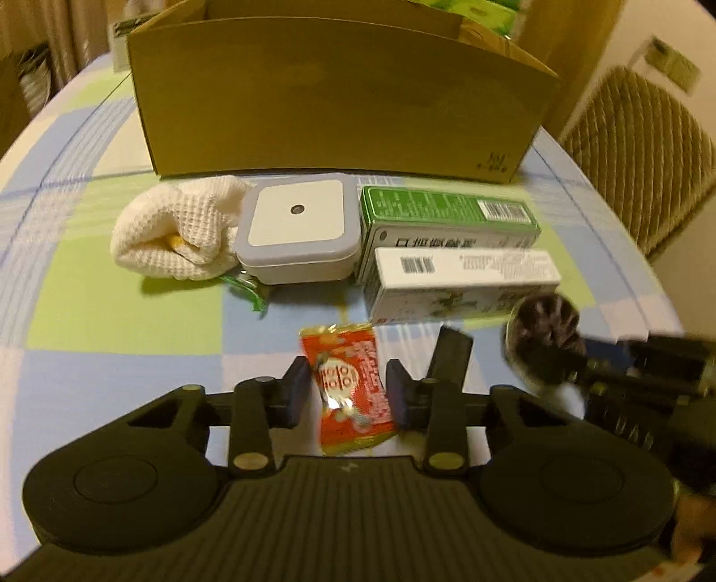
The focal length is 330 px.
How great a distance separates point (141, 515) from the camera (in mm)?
39

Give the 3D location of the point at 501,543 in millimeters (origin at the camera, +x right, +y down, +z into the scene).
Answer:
(24, 41, 37)

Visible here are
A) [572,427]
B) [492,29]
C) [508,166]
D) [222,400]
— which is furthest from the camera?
[492,29]

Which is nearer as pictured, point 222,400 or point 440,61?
point 222,400

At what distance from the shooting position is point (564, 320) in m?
0.165

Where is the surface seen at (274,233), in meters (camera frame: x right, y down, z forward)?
(-0.038, -0.026, 0.163)

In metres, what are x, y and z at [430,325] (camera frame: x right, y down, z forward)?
(0.049, 0.024, 0.198)

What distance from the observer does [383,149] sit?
0.836 feet

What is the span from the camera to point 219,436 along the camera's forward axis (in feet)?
0.457

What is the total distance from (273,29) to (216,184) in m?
0.105

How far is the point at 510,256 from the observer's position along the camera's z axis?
0.189 meters

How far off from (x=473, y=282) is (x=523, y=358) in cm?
5.6

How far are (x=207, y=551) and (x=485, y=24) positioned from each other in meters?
0.689

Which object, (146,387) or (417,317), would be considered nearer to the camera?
(146,387)

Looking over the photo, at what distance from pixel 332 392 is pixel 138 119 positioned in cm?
35.7

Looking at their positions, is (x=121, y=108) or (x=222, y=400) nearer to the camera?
(x=222, y=400)

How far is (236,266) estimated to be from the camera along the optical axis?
19.6 cm

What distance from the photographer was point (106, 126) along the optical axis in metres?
0.275

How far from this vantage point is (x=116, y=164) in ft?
0.794

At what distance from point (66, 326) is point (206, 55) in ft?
0.636

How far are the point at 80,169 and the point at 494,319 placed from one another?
0.386m

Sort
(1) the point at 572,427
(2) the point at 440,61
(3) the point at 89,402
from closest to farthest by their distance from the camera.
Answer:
(1) the point at 572,427 < (3) the point at 89,402 < (2) the point at 440,61

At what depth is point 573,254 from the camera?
0.266 metres
